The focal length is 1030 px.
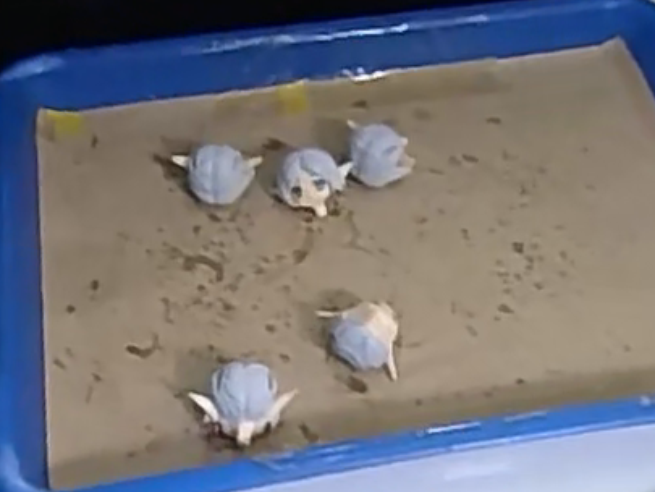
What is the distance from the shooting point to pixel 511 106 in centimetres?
52.9

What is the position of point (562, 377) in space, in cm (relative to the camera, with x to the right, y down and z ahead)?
(8.9, 5.0, 40.0)

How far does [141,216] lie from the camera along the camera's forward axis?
469mm

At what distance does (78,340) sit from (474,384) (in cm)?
15.8

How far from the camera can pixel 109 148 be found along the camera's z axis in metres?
0.506

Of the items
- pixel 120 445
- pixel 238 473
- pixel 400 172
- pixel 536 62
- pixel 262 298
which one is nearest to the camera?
pixel 238 473

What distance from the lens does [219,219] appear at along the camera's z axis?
470 millimetres

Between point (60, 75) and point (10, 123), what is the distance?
0.143ft

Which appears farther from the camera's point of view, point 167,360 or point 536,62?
point 536,62

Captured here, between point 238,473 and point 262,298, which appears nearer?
point 238,473

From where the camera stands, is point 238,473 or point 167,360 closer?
point 238,473

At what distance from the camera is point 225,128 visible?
0.517 meters

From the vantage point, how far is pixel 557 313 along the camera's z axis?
0.418 meters

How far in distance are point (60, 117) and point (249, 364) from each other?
8.17 inches

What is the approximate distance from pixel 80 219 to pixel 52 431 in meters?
0.117

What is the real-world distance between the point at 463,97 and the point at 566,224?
104 mm

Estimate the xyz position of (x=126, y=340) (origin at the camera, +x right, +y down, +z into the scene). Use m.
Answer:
(-0.081, 0.038, 0.414)

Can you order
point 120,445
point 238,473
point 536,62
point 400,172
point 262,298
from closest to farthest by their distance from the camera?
point 238,473
point 120,445
point 262,298
point 400,172
point 536,62

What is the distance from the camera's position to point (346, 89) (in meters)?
0.534

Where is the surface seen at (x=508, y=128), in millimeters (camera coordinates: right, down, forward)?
(88, -57, 514)

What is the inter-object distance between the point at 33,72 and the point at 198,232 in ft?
0.439

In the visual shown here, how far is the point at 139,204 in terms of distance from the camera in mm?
477

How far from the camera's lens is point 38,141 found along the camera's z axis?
1.655 feet
